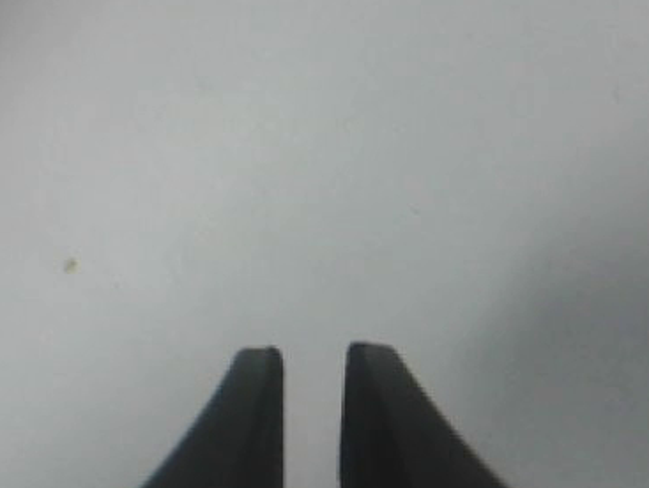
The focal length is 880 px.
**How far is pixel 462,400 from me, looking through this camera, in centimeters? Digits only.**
23.9

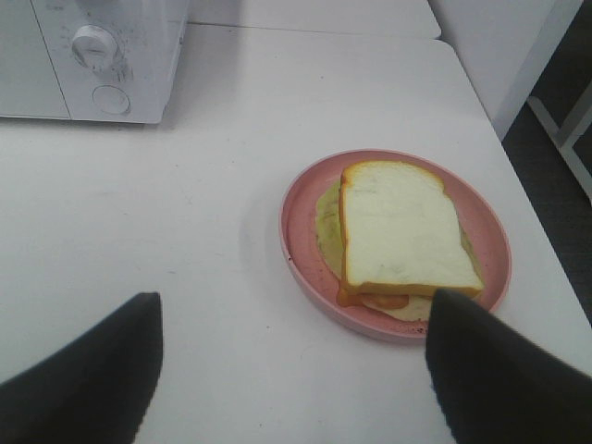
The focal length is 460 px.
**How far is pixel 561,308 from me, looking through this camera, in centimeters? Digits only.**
41.7

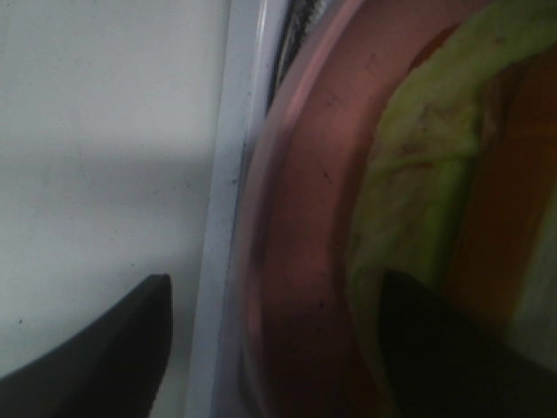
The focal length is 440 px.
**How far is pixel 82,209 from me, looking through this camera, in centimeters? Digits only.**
17.0

